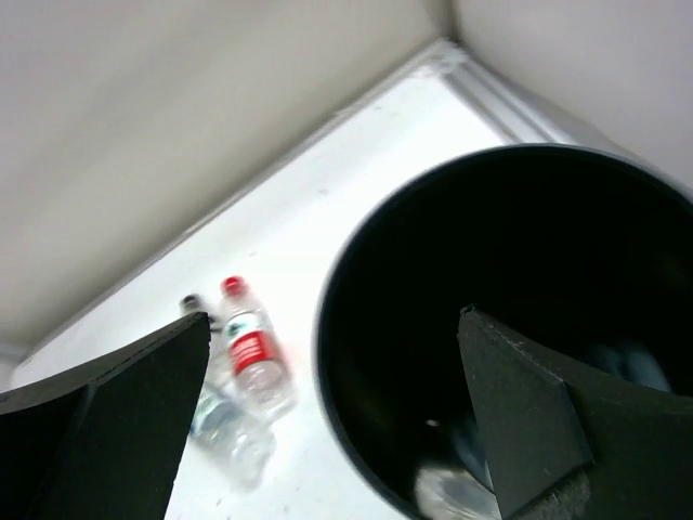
Question: Determine whether the surface at column 267, row 369 is positioned farther from the camera than the surface at column 319, row 182. True or false?
Answer: false

Question: The surface at column 593, row 25 vs the surface at column 514, row 416, which is nearer the lens?
Answer: the surface at column 514, row 416

Question: Depth estimate for the surface at column 569, row 43, please.
Answer: 485 mm

